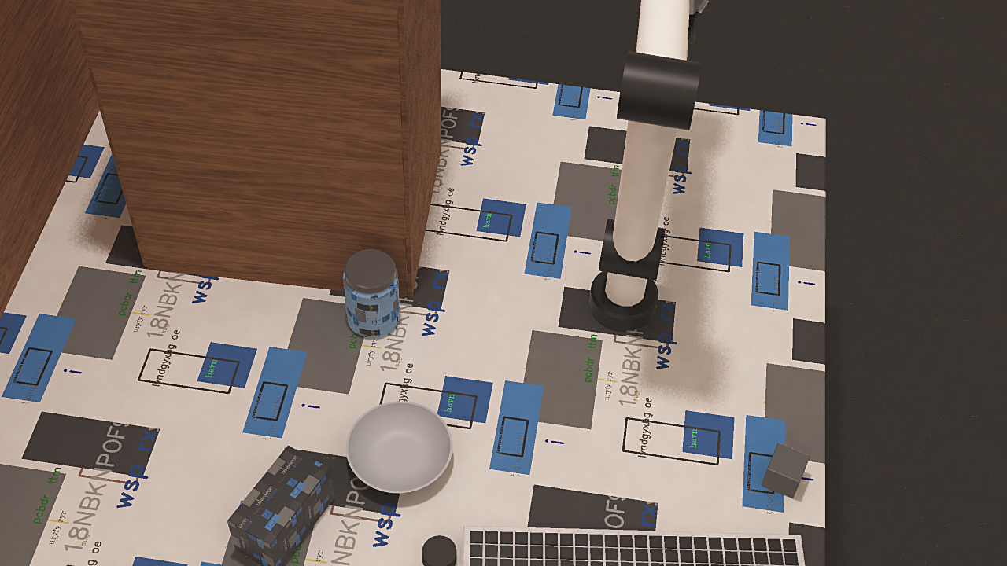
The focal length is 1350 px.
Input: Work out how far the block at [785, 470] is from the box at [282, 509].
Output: 0.65 m
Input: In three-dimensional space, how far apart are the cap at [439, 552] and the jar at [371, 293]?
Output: 0.37 m
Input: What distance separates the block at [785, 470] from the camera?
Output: 1.75 m
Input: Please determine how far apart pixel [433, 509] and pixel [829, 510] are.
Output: 1.11 m
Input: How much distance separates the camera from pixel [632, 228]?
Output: 1.74 m
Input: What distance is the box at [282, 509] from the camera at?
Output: 1.65 m
